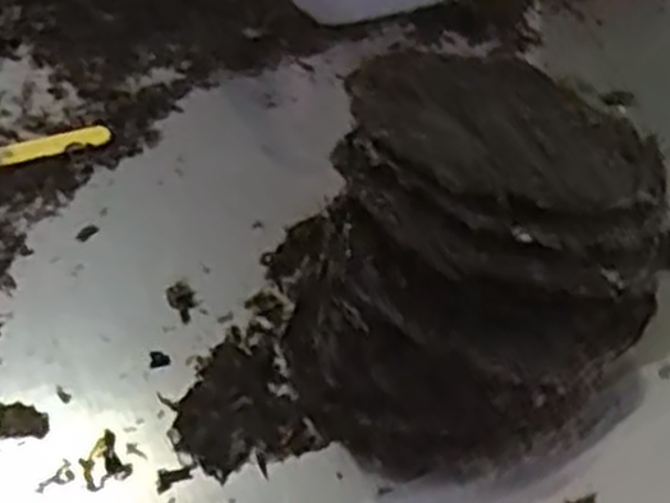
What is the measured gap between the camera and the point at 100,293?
687 mm

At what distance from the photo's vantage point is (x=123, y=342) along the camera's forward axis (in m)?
0.646

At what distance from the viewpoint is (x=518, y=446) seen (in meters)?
0.569

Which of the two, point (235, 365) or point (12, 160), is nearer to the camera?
point (235, 365)

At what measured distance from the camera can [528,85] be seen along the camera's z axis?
65.6 centimetres

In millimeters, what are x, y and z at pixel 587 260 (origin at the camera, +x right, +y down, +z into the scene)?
(131, 5, 510)

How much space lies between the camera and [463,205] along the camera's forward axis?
0.518m

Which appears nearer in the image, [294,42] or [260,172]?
[260,172]

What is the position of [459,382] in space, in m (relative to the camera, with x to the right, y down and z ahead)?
(0.069, 0.072, 0.545)

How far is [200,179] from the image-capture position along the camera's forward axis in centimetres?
76.4

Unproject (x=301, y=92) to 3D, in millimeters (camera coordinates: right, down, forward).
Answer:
(-29, -136, 847)

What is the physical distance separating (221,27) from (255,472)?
1.571 ft

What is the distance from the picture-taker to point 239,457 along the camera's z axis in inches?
22.88

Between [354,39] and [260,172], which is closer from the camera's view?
[260,172]

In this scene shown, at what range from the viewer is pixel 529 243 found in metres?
0.503

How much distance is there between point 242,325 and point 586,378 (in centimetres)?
22.3

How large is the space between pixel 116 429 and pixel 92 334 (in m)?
0.084

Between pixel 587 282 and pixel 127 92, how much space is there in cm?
46.8

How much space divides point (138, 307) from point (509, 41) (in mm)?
439

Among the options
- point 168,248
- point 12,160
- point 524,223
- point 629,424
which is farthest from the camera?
point 12,160

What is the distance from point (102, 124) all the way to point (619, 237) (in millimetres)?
443

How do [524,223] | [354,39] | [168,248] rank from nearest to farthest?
[524,223] < [168,248] < [354,39]

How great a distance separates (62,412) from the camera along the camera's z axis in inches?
23.96
